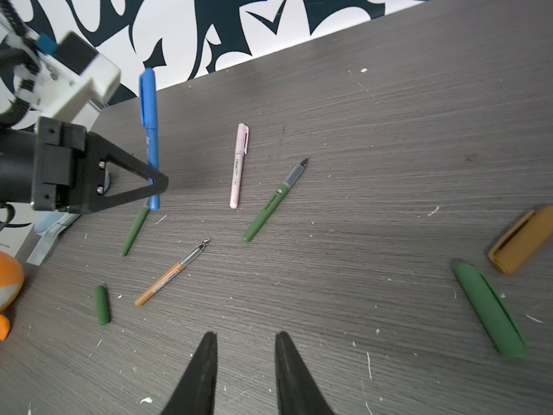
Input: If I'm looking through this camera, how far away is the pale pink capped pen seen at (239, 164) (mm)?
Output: about 330 mm
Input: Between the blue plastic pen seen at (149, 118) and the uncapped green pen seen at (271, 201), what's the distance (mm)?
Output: about 157 mm
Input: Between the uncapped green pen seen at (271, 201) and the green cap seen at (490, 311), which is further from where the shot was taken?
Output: the uncapped green pen
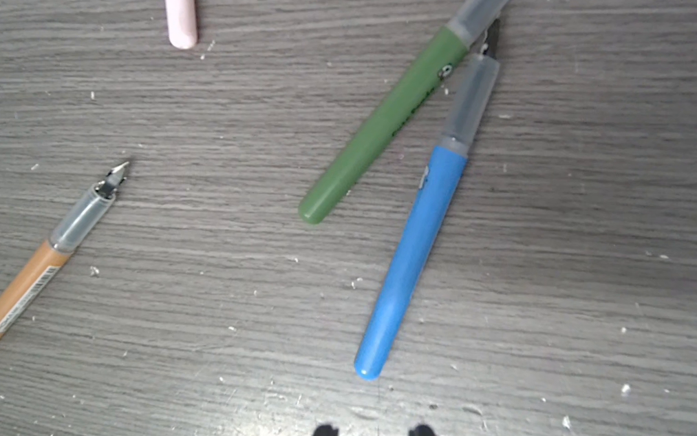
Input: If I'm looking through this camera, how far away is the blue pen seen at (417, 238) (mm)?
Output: about 156 mm
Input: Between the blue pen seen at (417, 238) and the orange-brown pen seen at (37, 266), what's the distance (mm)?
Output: about 162 mm
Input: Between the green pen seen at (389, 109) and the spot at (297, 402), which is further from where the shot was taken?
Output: the spot at (297, 402)
